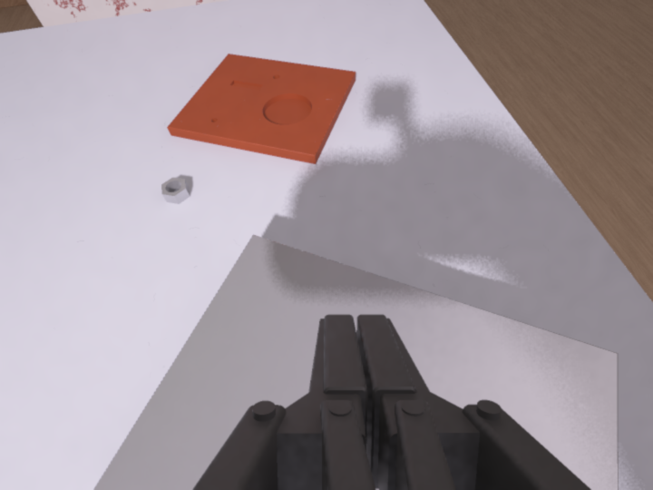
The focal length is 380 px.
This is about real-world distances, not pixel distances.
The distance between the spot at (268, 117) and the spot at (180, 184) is 10.9 cm.
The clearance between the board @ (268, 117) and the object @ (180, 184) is 5.5 cm.
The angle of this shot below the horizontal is 56°.
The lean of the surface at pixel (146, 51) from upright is 90°.
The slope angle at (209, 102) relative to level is 0°.
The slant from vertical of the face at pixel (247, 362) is 90°.
